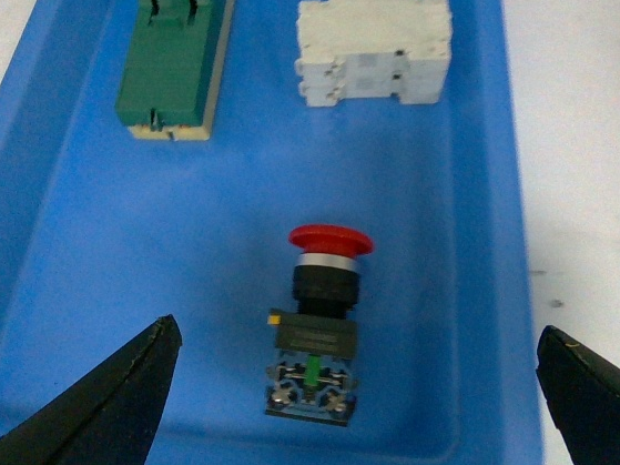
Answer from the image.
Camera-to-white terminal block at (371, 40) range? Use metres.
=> 0.219
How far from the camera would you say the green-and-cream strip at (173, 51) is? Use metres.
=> 0.233
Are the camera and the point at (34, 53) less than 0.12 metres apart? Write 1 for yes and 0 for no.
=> 0
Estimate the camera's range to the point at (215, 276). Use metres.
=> 0.219
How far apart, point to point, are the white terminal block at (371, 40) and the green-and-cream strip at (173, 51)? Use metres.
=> 0.104
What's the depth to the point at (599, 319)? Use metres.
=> 0.206
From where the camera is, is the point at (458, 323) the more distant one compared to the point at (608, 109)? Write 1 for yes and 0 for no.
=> 0
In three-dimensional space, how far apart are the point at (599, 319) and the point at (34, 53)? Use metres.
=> 0.318
